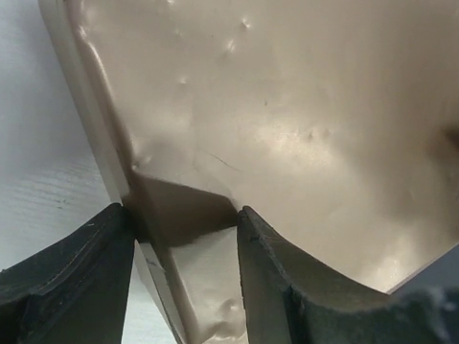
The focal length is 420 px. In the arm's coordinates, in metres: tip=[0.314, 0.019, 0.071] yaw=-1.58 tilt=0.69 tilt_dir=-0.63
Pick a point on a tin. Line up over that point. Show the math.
Tin: pixel (290, 75)
Going straight down, the gripper lands at: (181, 213)
Offset right in the image ≈ 0.039 m
Offset up in the image ≈ 0.048 m
Image right, in the arm's axes = (cos(yaw), sin(yaw)) = (cos(-1.58), sin(-1.58)) = (-0.009, -1.000)
Image up, in the arm's axes = (-sin(yaw), cos(yaw)) = (1.000, -0.009)
Move = offset right * image right + offset up * image up = 0.039 * (-0.009, -1.000) + 0.048 * (1.000, -0.009) = (0.048, -0.039) m
Target = tip + move = (0.314, 0.019) + (0.048, -0.039) = (0.362, -0.020) m
Distance to move = sqrt(0.048^2 + (-0.039)^2) = 0.062 m
Lined up before the move (within 0.02 m)? 0.062 >= 0.02, so no
